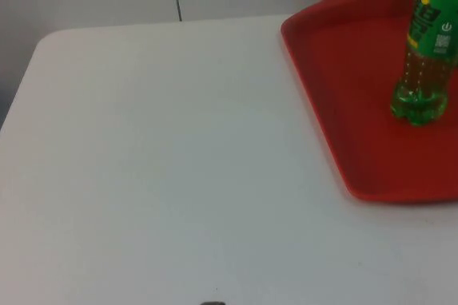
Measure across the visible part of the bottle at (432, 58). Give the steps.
Real span ≈ 4.9 cm
Opposite edges: (406, 53), (455, 64)
Apparent span = √((455 - 406)² + (64 - 53)²) = 50 px
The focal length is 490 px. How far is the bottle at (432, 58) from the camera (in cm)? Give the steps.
Depth = focal length · real span / apparent span = 490 · 4.9 / 50 = 48.0 cm
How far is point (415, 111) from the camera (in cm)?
55.0
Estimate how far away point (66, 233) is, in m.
0.492
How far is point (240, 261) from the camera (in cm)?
45.9
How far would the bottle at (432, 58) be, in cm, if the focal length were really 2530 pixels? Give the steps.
Depth = focal length · real span / apparent span = 2530 · 4.9 / 50 = 247.9 cm
